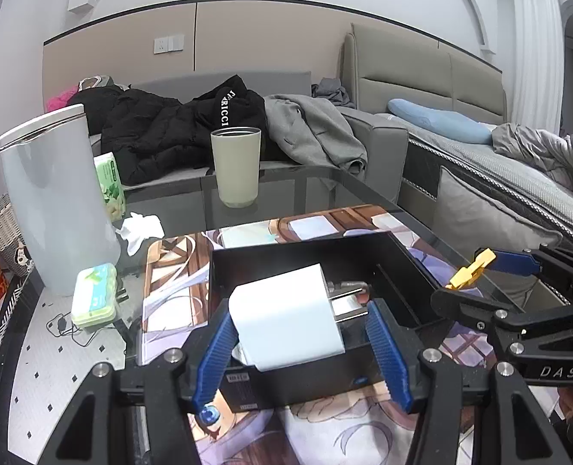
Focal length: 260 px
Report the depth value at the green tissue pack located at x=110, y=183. ~37.2cm.
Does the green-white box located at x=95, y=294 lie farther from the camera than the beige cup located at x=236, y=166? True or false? False.
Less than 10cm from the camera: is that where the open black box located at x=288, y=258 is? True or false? False.
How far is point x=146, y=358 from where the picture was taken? ~19.9cm.
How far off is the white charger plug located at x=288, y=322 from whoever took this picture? ~9.9cm.
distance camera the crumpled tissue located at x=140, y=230 ~35.8cm.
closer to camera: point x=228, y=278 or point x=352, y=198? Point x=228, y=278.
